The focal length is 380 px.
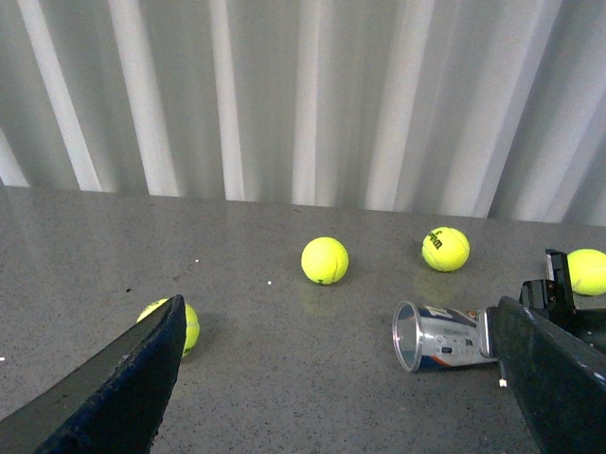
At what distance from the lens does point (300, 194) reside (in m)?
0.761

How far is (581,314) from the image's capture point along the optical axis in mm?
314

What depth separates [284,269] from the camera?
0.583 m

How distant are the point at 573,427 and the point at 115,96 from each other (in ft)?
2.601

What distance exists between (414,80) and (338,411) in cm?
51.7

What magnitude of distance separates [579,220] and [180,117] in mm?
811

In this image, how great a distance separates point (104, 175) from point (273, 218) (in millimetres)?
364

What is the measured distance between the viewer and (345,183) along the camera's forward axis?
75.5 cm

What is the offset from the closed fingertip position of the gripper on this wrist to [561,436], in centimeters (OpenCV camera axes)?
(4.5, 2.1, -2.4)

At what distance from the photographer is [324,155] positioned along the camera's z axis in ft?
2.312

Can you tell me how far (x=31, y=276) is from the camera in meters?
0.540

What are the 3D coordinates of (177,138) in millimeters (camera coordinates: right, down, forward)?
(-238, -179, 718)

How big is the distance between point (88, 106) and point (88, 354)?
1.577ft

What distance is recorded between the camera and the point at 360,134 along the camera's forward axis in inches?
27.70

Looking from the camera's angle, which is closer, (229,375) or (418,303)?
(229,375)

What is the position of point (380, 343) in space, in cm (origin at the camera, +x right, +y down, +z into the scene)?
(9.5, 13.6, 46.3)

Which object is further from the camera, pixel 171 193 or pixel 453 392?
pixel 171 193

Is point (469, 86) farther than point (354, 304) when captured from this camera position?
Yes

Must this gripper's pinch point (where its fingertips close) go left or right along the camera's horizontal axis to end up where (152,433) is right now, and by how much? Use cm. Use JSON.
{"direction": "left", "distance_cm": 4.2}

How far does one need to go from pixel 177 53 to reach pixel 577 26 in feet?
2.117

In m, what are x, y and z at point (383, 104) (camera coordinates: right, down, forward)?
(0.141, -0.225, 0.661)

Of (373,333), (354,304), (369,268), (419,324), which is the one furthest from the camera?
(369,268)

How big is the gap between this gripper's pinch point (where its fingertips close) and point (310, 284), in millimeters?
456

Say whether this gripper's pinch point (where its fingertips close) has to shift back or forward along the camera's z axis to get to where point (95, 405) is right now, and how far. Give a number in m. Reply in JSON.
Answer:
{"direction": "back", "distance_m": 0.038}

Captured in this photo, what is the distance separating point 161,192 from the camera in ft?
2.565

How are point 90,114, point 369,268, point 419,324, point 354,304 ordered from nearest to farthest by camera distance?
point 419,324 → point 354,304 → point 369,268 → point 90,114

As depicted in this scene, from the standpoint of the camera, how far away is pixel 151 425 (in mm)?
83
